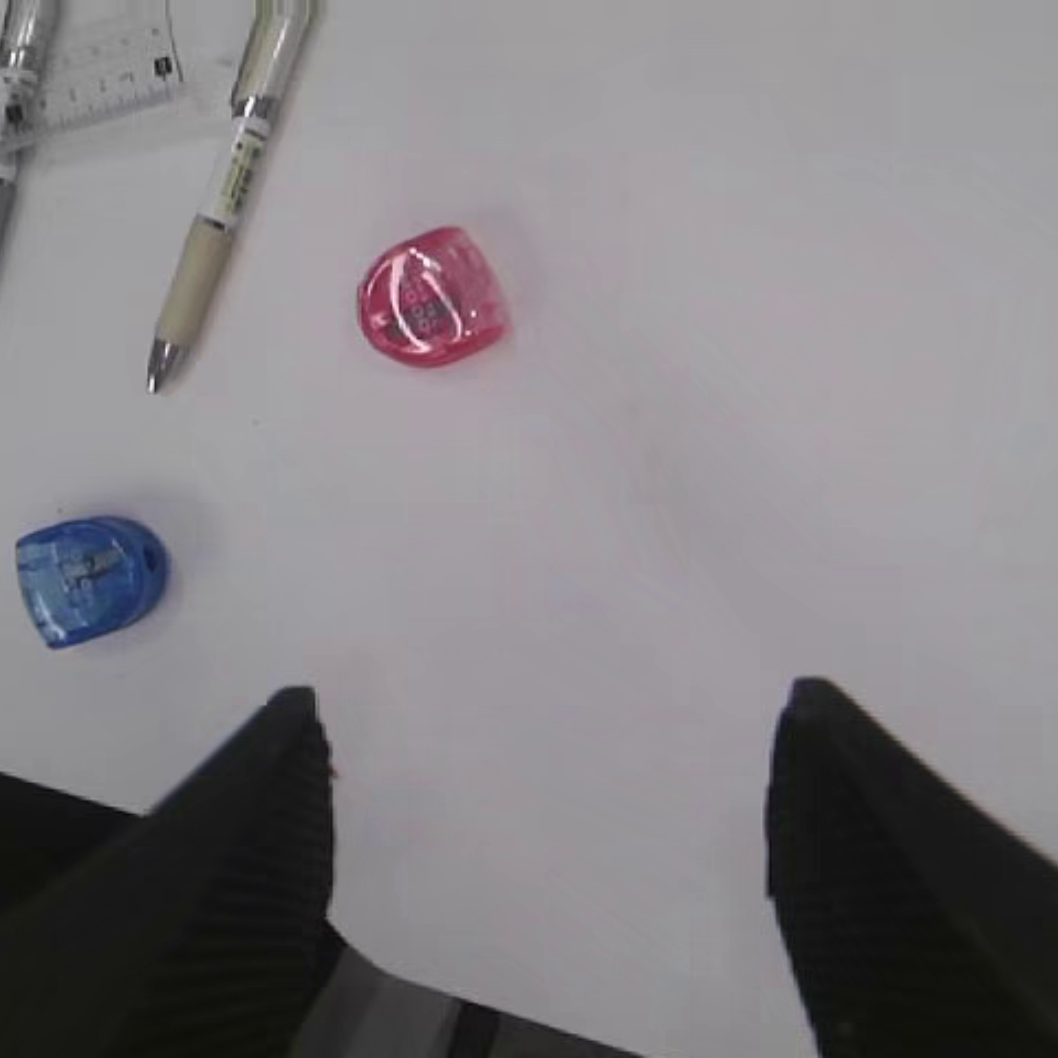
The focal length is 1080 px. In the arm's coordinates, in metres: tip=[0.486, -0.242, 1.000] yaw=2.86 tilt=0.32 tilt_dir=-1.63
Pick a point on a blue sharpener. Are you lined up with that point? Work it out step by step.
Blue sharpener: pixel (93, 578)
Going straight down, the gripper lands at: (580, 492)
Error right in the image ~ -0.146 m
Error up in the image ~ -0.025 m
Image right, in the arm's axes = (cos(yaw), sin(yaw)) = (cos(2.86), sin(2.86)) = (-0.961, 0.278)
Image up, in the arm's axes = (-sin(yaw), cos(yaw)) = (-0.278, -0.961)
Move = error right * image right + error up * image up = -0.146 * (-0.961, 0.278) + (-0.025) * (-0.278, -0.961) = (0.147, -0.017) m
New position = tip + move = (0.486, -0.242) + (0.147, -0.017) = (0.633, -0.259) m
Distance to move = sqrt(0.147**2 + (-0.017)**2) = 0.148 m
Lined up (within 0.02 m)? 0.148 >= 0.02, so no
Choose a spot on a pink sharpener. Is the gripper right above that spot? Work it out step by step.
Pink sharpener: pixel (433, 298)
Going straight down, the gripper lands at: (580, 492)
Error right in the image ~ -0.044 m
Error up in the image ~ 0.058 m
Image right, in the arm's axes = (cos(yaw), sin(yaw)) = (cos(2.86), sin(2.86)) = (-0.961, 0.278)
Image up, in the arm's axes = (-sin(yaw), cos(yaw)) = (-0.278, -0.961)
Move = error right * image right + error up * image up = -0.044 * (-0.961, 0.278) + 0.058 * (-0.278, -0.961) = (0.026, -0.068) m
New position = tip + move = (0.486, -0.242) + (0.026, -0.068) = (0.512, -0.310) m
Distance to move = sqrt(0.026**2 + (-0.068)**2) = 0.073 m
Lined up (within 0.02 m)? 0.073 >= 0.02, so no
